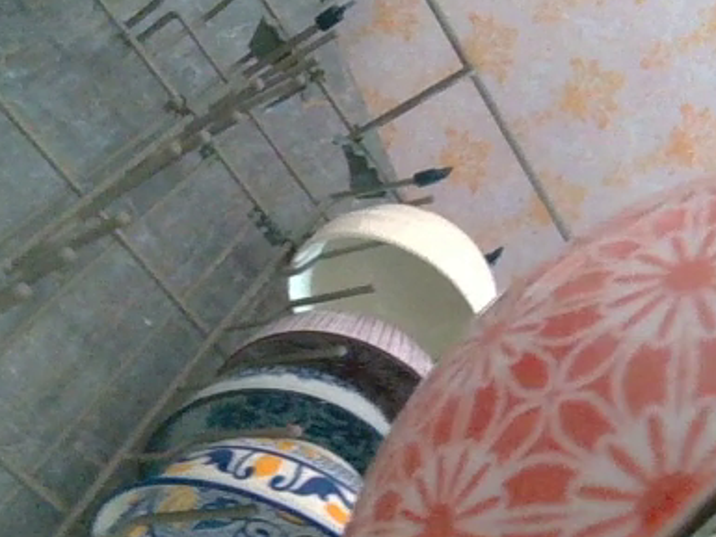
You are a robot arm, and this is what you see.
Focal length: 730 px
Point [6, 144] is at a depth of 358 mm.
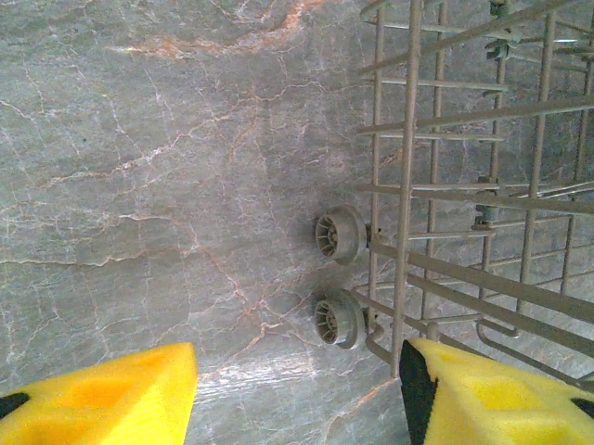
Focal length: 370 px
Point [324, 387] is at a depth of 249 mm.
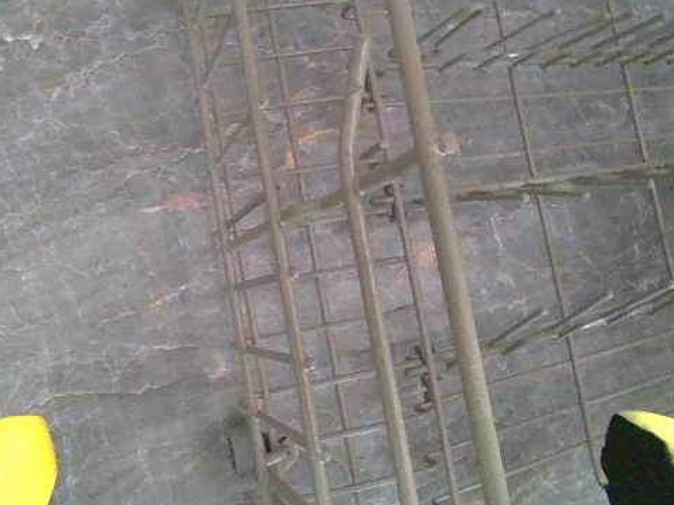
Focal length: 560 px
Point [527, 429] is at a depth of 396 mm.
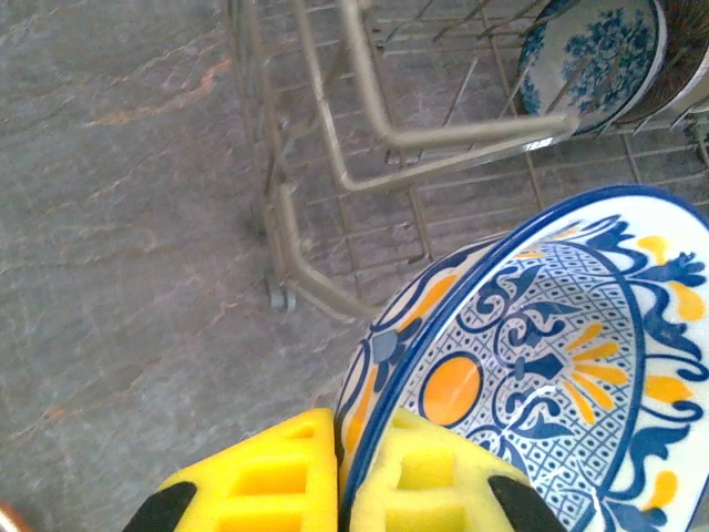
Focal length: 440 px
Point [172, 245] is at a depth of 315 mm.
